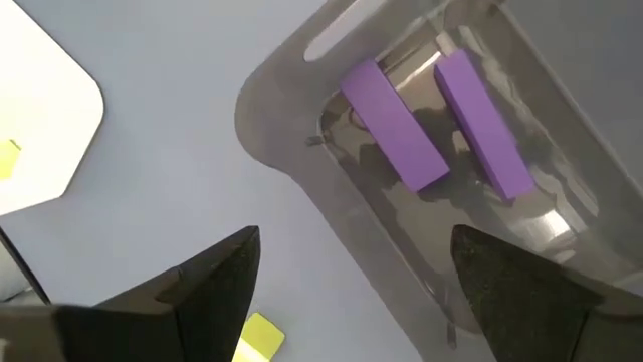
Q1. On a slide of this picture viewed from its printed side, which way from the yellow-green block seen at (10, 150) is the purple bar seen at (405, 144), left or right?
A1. right

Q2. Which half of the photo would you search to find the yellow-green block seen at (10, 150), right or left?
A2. left

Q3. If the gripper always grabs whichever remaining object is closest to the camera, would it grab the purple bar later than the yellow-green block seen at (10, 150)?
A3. no

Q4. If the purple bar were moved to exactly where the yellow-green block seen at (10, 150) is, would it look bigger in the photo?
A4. no

